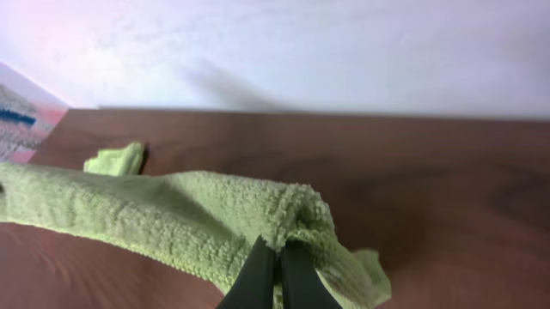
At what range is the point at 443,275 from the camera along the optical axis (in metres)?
0.244

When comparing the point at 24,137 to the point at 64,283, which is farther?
the point at 24,137

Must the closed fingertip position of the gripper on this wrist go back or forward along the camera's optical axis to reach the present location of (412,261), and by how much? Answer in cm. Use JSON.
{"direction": "forward", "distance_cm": 16.5}

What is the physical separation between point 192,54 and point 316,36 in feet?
0.730

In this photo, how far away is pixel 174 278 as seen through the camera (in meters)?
0.369

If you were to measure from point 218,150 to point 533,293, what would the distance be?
15.58 inches

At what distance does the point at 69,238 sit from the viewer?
52.1 centimetres

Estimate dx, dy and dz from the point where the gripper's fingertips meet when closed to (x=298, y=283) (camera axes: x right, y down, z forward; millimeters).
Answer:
(6, -5, -32)

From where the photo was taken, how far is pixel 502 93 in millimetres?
285

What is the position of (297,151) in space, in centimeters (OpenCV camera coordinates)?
(3.5, -0.2, 38.6)

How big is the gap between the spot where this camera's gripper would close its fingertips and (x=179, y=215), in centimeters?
6.0

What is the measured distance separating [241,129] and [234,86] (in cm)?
7.6

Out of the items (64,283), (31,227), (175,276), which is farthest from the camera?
(31,227)

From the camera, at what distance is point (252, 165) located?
16.14 inches

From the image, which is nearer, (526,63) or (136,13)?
(526,63)

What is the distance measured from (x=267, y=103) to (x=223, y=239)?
36.6 cm

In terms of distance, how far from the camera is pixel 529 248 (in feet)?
0.747

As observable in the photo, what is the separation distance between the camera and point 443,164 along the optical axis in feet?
0.955

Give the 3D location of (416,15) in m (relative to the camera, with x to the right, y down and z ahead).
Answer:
(0.136, -0.130, 0.262)

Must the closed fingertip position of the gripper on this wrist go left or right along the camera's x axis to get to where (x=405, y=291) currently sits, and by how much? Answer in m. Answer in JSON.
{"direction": "right", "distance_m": 0.120}

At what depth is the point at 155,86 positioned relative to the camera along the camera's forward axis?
587 mm

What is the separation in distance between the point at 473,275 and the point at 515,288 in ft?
0.088

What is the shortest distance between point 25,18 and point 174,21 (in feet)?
1.411

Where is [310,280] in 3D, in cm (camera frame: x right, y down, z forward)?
(0.9, 2.9, 6.3)

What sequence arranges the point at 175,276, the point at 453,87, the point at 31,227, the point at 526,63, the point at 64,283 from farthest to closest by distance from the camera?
the point at 31,227 > the point at 64,283 > the point at 175,276 > the point at 453,87 > the point at 526,63

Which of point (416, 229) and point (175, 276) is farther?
point (175, 276)

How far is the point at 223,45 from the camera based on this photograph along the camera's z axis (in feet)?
1.336
